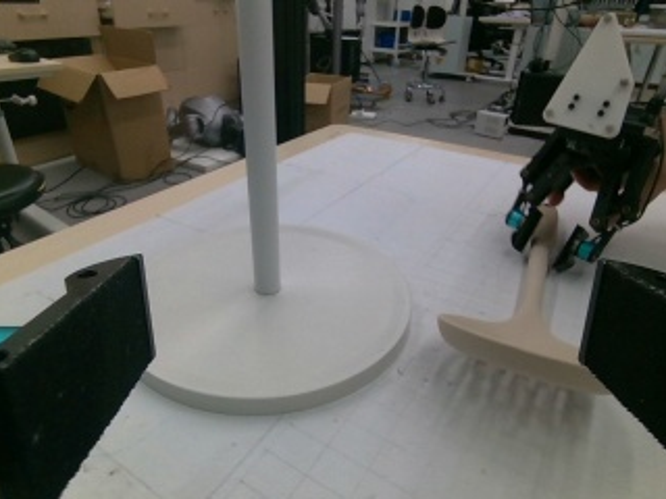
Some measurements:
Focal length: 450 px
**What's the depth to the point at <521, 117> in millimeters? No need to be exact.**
Approximately 2954 mm.

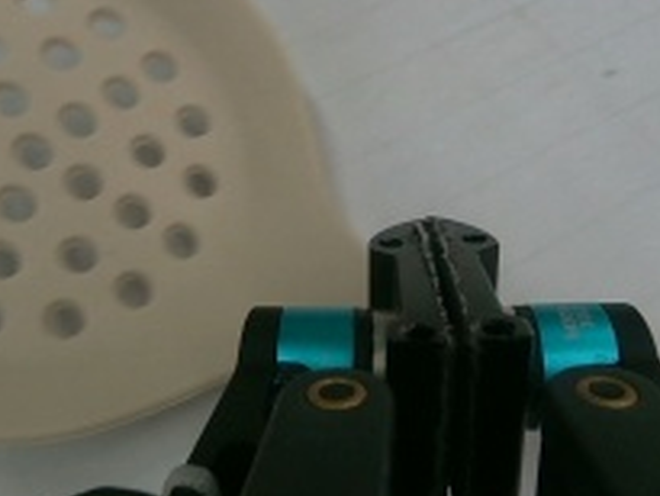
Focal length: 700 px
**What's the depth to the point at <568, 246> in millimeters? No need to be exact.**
Approximately 138 mm.

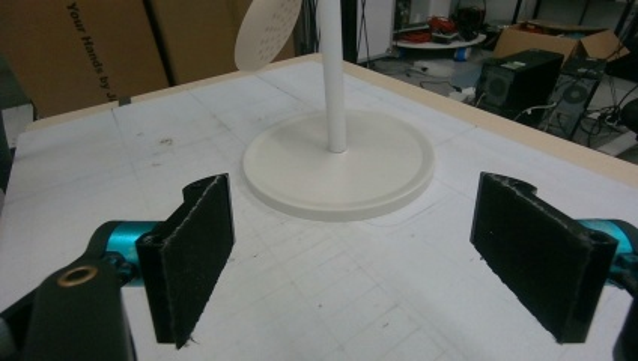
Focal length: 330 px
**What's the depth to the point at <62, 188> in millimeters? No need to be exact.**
Approximately 352 mm.

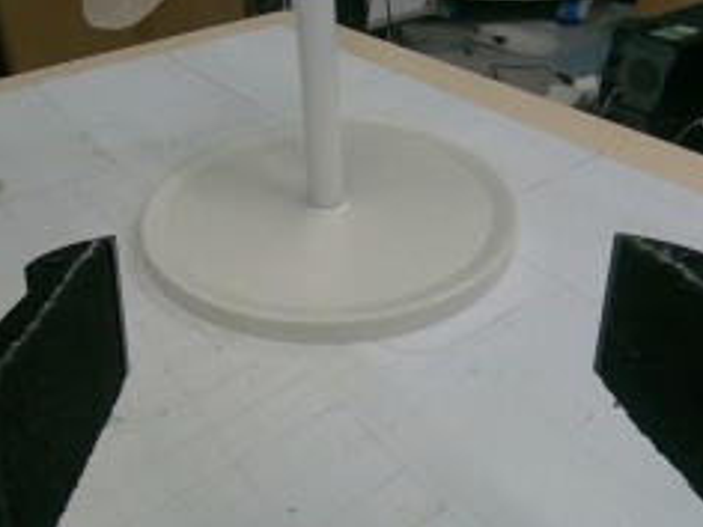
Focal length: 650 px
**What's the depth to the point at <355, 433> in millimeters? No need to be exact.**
Approximately 248 mm.

